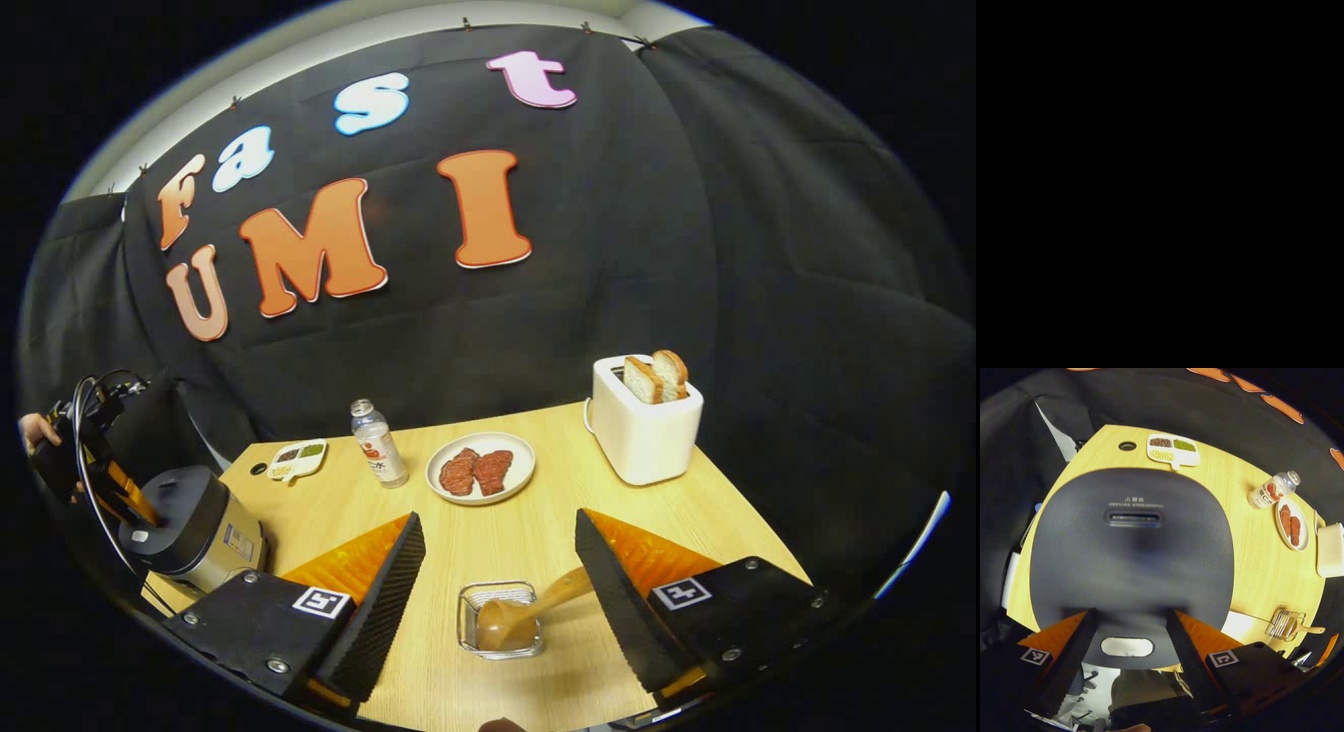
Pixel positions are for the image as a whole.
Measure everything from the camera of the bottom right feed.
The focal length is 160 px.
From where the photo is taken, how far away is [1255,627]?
341 mm

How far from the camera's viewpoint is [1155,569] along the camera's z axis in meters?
0.163

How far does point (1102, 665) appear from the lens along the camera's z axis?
135 millimetres

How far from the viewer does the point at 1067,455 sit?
84.4 cm

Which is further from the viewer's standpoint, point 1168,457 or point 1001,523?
point 1001,523

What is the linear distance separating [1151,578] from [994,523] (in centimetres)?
89.0

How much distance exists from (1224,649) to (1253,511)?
45.0 cm

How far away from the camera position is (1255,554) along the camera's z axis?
0.387 m

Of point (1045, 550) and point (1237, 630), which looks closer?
point (1045, 550)

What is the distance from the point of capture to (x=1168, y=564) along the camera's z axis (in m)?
0.167

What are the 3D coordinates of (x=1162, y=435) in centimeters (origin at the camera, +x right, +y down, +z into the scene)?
(2.6, -43.1, 41.3)

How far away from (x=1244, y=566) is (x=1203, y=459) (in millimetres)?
349

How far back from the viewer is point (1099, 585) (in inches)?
5.88

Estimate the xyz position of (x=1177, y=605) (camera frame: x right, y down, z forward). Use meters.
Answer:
(0.018, 0.066, 0.160)

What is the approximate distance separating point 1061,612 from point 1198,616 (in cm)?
15.0

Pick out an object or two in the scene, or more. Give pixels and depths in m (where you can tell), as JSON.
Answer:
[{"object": "pale button", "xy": [1128, 647]}, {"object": "rice cooker", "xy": [1131, 555], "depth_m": 0.162}]

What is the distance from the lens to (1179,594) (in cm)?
16.3

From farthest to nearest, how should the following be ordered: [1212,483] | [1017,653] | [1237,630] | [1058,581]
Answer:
[1212,483] → [1237,630] → [1058,581] → [1017,653]
